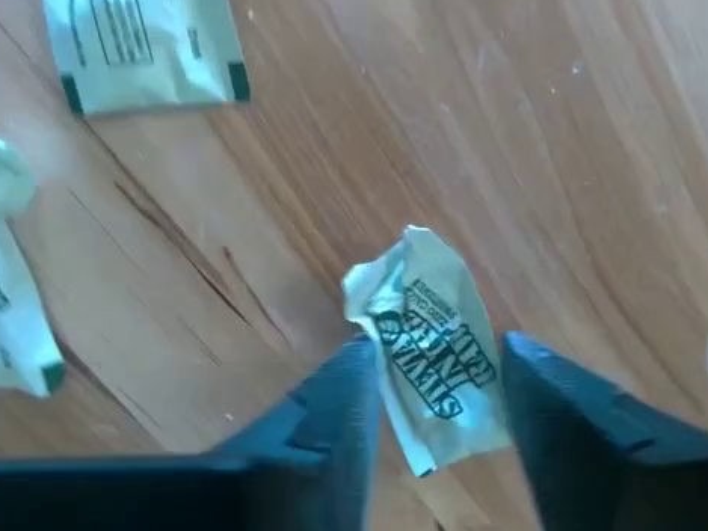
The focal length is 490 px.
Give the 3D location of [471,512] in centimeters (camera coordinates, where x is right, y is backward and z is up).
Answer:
(3.1, -12.5, -6.4)

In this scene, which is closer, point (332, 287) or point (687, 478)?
point (687, 478)

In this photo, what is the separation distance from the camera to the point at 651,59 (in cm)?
9.2

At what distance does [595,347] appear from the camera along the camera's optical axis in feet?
0.36

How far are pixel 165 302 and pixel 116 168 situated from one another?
29 millimetres

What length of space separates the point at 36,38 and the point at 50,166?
2.4cm

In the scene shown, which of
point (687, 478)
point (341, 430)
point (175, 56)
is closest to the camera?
point (687, 478)

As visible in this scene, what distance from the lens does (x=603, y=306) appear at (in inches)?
4.21

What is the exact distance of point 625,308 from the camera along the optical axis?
0.11m

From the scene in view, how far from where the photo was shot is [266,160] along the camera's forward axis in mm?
101

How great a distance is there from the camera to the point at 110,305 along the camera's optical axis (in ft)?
0.37

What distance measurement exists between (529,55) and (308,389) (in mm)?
74

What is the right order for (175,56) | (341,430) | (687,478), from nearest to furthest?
(687,478)
(341,430)
(175,56)

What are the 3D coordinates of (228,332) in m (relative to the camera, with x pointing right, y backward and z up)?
(-0.028, -0.112, -0.015)

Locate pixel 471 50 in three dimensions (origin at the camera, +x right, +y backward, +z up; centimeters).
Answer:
(2.3, -9.3, 4.1)

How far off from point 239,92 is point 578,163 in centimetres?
6.9

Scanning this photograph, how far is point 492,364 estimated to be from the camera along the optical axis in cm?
10.0

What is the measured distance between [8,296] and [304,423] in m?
0.07

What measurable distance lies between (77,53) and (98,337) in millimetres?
58

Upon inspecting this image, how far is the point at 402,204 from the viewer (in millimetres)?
102

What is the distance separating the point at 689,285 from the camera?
105 millimetres

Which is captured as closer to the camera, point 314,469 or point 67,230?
point 314,469
